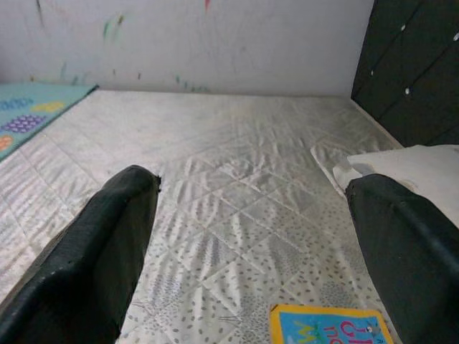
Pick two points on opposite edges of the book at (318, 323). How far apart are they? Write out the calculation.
Real span ≈ 18.8 cm
Edges: (270, 323), (386, 323)
Apparent span = 386 - 270 = 116 px
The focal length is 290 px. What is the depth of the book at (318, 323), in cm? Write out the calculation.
Depth = focal length × real span / apparent span = 290 × 18.8 / 116 = 47.0 cm
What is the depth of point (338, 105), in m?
1.301
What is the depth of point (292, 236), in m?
0.630
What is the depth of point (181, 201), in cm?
71.7
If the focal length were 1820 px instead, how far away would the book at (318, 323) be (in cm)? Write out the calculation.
Depth = focal length × real span / apparent span = 1820 × 18.8 / 116 = 295.0 cm
